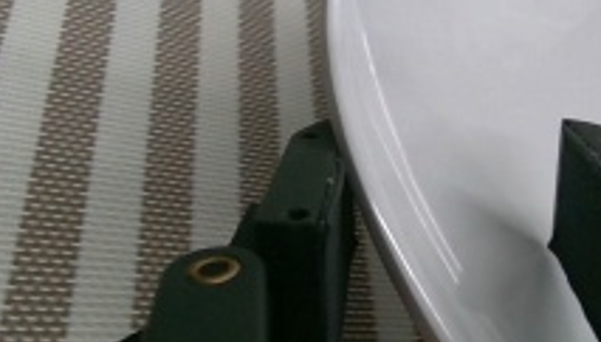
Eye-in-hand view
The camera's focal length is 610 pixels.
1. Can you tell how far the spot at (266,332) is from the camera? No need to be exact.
0.06 metres
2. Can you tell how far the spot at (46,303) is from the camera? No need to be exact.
0.13 metres
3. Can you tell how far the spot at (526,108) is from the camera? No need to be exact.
0.16 metres
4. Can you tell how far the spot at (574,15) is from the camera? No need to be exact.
0.19 metres
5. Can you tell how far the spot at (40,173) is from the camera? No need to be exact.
0.14 metres
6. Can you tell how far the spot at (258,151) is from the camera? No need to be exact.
0.17 metres
